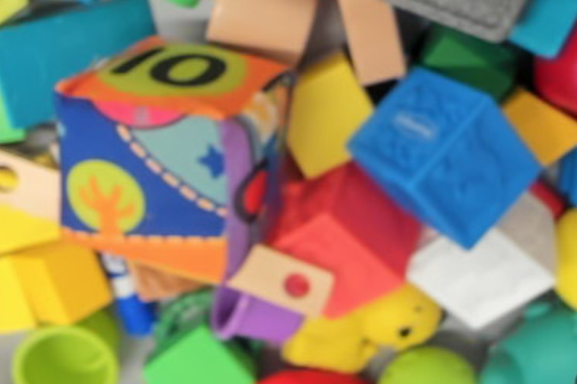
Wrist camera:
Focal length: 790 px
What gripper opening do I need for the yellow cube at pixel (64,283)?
About 41 mm.

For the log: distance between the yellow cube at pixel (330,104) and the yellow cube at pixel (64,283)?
About 168 mm.

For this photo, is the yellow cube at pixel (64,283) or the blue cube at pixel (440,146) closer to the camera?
The blue cube.

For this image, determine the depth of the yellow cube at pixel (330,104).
About 376 mm.

